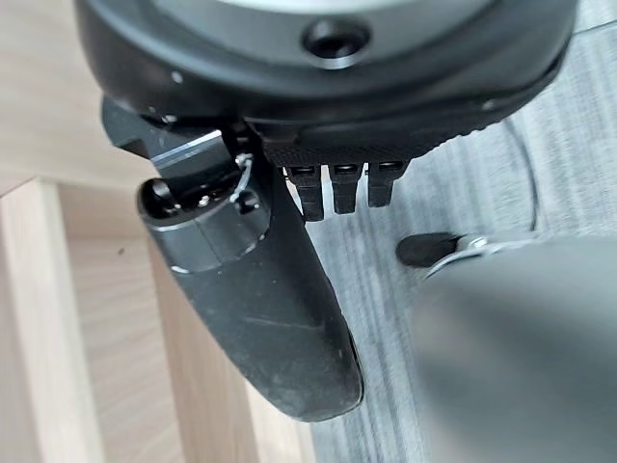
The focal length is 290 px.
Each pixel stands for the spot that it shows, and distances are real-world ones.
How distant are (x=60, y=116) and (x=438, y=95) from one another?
30.2 cm

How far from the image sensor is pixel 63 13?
168mm

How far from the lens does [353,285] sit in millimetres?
656

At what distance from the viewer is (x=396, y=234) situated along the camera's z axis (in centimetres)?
61.6

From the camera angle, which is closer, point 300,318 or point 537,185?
point 300,318

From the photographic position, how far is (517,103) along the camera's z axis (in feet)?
0.173

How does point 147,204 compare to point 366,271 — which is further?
point 366,271

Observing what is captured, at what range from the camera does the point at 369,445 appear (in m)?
0.656

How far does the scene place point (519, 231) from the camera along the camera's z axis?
1.772ft

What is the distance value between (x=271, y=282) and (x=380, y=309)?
1.987 feet

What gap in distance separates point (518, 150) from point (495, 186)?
0.073 m

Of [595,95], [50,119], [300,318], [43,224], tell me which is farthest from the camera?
[595,95]

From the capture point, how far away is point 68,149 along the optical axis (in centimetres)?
27.1

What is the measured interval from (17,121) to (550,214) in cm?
72.9

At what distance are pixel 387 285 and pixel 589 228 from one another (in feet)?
1.188

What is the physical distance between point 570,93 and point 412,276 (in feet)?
1.401

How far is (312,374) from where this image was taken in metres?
0.086

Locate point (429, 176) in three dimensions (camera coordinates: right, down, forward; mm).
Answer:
(246, -132, 589)

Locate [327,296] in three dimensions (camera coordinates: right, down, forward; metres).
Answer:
(0.006, 0.015, 0.081)

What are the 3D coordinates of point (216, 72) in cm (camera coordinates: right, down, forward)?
(-1.3, -2.4, 4.3)

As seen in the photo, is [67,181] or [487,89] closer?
[487,89]

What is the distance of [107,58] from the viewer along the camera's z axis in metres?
0.043

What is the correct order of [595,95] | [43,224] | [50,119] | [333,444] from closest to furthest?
[50,119] < [43,224] < [595,95] < [333,444]
